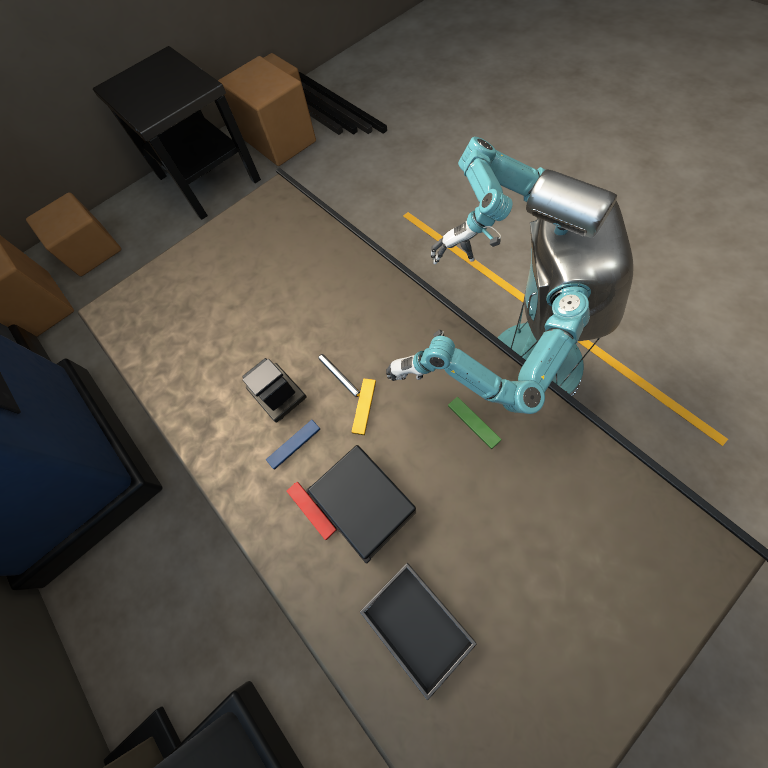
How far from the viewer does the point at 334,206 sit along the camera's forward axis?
2905 mm

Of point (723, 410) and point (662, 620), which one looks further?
point (723, 410)

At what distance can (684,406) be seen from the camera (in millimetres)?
2080

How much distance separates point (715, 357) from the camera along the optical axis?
7.122 ft

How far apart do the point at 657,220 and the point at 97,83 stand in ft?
12.558

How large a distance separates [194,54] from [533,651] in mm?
4084

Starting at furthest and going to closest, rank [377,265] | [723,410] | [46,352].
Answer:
[46,352] > [723,410] > [377,265]

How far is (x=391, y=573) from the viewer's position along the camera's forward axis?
115.3 centimetres

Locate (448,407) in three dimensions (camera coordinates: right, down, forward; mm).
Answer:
(217, 79, 1340)

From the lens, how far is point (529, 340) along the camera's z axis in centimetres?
180.8

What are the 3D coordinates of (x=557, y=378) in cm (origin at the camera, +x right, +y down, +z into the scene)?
(83.8, -2.7, 192.4)

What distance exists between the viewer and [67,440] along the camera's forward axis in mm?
1782

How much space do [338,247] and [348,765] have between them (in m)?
2.131

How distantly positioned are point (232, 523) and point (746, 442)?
7.862 feet

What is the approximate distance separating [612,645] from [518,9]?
4977 mm

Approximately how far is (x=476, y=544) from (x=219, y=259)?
4.920 feet

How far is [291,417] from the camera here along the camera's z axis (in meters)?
1.380

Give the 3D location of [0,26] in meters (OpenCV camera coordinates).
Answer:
(-2.167, -2.020, 2.251)

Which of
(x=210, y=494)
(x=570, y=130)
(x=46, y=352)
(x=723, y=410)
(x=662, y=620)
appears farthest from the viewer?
(x=570, y=130)

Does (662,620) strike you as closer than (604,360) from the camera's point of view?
Yes

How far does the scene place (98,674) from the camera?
1844mm

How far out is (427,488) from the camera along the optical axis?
1240 millimetres

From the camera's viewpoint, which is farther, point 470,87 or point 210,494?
point 470,87
